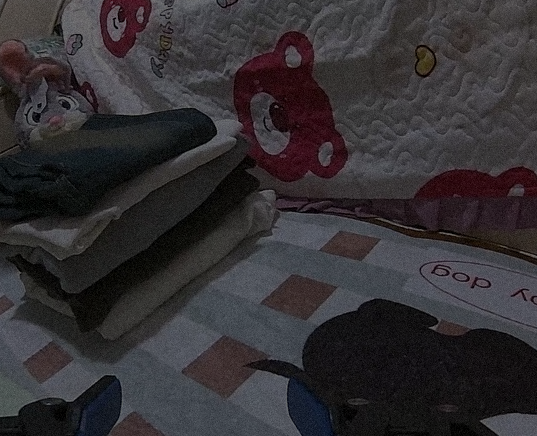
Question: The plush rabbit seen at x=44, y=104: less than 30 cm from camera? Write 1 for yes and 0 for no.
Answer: 0

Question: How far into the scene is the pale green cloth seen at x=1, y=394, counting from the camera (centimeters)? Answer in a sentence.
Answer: From the lens, the pale green cloth seen at x=1, y=394 is about 37.3 cm away.

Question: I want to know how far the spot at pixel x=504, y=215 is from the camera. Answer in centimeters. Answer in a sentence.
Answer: The distance between the lens and the spot at pixel x=504, y=215 is 49.1 cm.

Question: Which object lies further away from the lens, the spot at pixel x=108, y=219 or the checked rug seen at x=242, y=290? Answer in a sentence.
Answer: Of the spot at pixel x=108, y=219 and the checked rug seen at x=242, y=290, the one sitting further away is the checked rug seen at x=242, y=290.

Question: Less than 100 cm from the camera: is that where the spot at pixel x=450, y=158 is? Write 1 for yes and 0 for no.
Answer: 1

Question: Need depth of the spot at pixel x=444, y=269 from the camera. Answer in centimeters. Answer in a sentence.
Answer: The camera is separated from the spot at pixel x=444, y=269 by 49.0 cm.

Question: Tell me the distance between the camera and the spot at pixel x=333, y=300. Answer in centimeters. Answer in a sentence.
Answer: The distance between the lens and the spot at pixel x=333, y=300 is 47.1 cm.

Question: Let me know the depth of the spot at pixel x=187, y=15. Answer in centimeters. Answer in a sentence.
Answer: The camera is separated from the spot at pixel x=187, y=15 by 71.7 cm.

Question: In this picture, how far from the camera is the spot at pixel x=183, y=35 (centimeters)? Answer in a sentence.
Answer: From the lens, the spot at pixel x=183, y=35 is about 74.0 cm away.

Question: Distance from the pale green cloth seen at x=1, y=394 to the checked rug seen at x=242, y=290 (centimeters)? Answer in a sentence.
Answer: The segment joining the checked rug seen at x=242, y=290 and the pale green cloth seen at x=1, y=394 has a length of 33.4 cm.

